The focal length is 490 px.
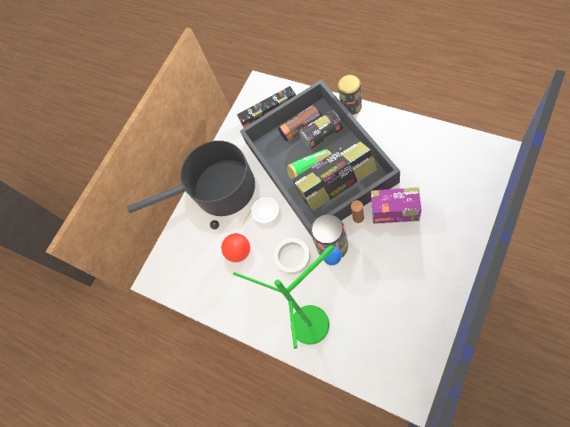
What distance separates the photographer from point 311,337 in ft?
4.206

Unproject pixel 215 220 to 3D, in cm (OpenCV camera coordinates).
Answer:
(-20.8, 2.0, 145.9)

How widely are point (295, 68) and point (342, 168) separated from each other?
165.9 centimetres

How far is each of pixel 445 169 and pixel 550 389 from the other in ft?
3.768

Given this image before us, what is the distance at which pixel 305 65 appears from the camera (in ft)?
9.176

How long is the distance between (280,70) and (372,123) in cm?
144.2

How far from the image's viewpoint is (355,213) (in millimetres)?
1336

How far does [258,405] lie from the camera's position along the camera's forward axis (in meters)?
2.129

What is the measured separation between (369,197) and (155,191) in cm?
79.4

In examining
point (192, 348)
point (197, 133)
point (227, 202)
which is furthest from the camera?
point (192, 348)

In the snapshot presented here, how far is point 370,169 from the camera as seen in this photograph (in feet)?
4.436

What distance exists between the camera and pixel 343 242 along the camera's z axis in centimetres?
127.7

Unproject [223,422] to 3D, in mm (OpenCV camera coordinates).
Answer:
(-268, 906, 2129)

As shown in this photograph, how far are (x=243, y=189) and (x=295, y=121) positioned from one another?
0.274m

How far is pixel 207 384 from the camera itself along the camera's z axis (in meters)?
2.203

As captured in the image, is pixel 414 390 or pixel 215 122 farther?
pixel 215 122

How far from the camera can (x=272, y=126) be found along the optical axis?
1.559 metres

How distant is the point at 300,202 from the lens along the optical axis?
4.761 feet

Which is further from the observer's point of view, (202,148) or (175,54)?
(175,54)

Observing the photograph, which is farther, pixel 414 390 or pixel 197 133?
pixel 197 133

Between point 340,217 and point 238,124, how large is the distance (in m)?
0.485

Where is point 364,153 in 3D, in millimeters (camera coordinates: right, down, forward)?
(213, -161, 1312)

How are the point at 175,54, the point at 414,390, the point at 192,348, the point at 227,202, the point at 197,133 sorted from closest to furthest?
the point at 414,390 → the point at 227,202 → the point at 175,54 → the point at 197,133 → the point at 192,348
